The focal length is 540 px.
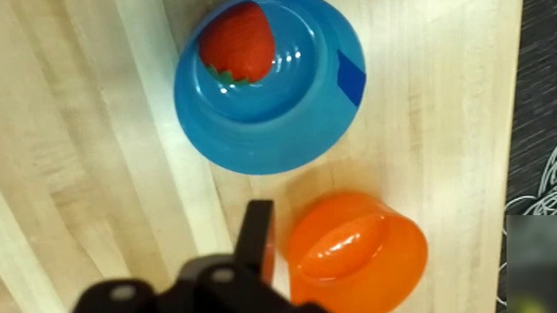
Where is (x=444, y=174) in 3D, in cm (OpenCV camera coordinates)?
(14.7, 1.6, 47.0)

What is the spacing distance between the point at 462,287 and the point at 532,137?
64.84 inches

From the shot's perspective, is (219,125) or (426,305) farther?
(426,305)

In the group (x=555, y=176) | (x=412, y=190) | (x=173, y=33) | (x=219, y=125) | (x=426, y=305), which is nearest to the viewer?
(x=173, y=33)

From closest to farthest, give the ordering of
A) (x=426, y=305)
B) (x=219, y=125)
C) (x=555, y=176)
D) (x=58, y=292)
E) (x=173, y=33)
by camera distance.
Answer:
(x=173, y=33) < (x=219, y=125) < (x=58, y=292) < (x=426, y=305) < (x=555, y=176)

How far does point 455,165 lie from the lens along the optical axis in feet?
1.54

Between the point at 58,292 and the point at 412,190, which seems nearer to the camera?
the point at 58,292

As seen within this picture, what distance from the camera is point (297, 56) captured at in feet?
1.23

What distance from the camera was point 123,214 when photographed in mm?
398

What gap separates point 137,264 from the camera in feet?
1.38

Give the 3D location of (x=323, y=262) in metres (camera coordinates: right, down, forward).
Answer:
(0.039, 0.093, 0.473)

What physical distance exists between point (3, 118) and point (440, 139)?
0.32 metres

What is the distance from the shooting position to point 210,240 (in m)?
0.43

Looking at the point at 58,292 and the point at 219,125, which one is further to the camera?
the point at 58,292

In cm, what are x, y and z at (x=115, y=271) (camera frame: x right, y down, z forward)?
(-12.2, 8.7, 42.0)

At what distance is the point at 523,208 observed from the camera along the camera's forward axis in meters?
2.18

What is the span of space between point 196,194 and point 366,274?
0.18m

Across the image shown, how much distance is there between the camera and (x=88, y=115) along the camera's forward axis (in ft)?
1.17

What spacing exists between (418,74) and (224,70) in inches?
6.56

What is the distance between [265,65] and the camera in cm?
32.4

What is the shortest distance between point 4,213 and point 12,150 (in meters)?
0.05

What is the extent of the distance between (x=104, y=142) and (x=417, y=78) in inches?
9.10

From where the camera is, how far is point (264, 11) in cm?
35.1
